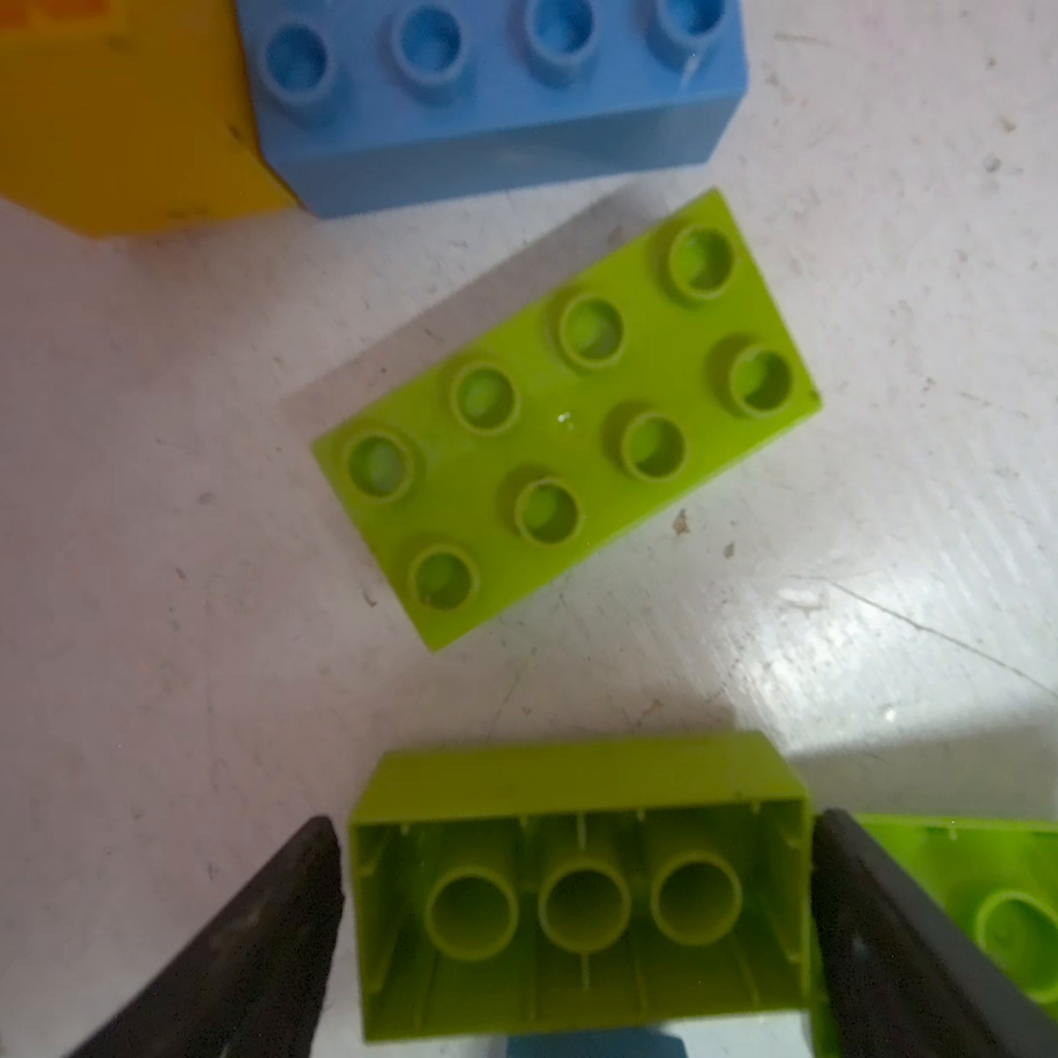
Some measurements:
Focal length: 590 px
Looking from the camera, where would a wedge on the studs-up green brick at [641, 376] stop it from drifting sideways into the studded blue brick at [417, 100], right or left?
Left.
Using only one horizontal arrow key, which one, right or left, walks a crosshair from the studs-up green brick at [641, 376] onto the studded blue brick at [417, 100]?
Left.
